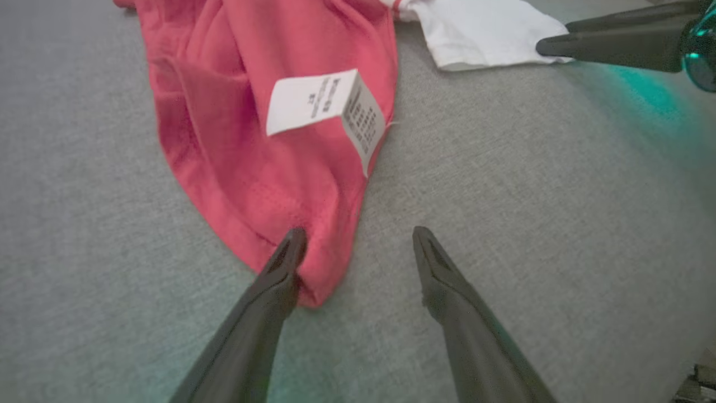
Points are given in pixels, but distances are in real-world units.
Distance between the spot at (414, 250) and the spot at (452, 276) please -> 2.1 cm
Camera-wise, the spot at (179, 197) or the spot at (663, 251), which is closer? -> the spot at (179, 197)
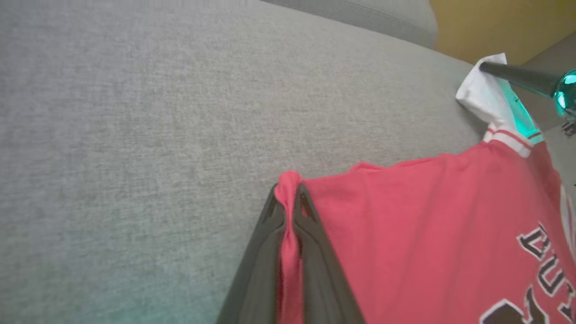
Distance between the spot at (479, 278) and the spot at (402, 99) please -> 15.1 cm
Camera-wise, the spot at (479, 278) or the spot at (416, 83), which is closer? -> the spot at (479, 278)
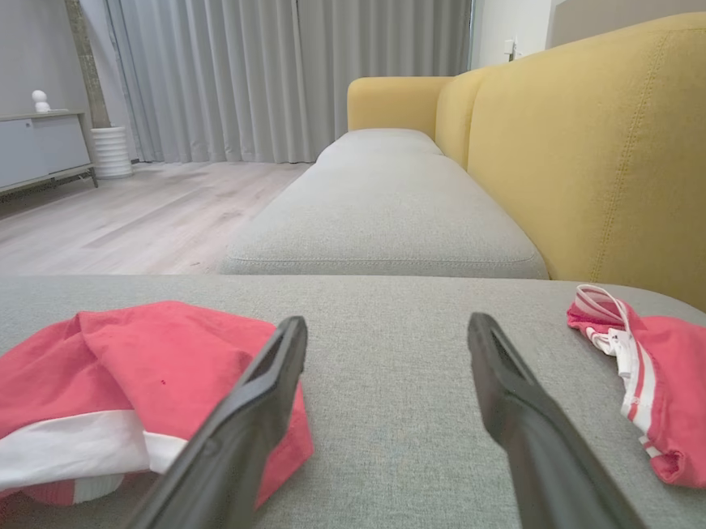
Distance between the spot at (263, 18) and the spot at (149, 105) please -> 126.3 cm
Camera-wise, the spot at (216, 206) or the spot at (670, 216), which is closer? -> the spot at (670, 216)
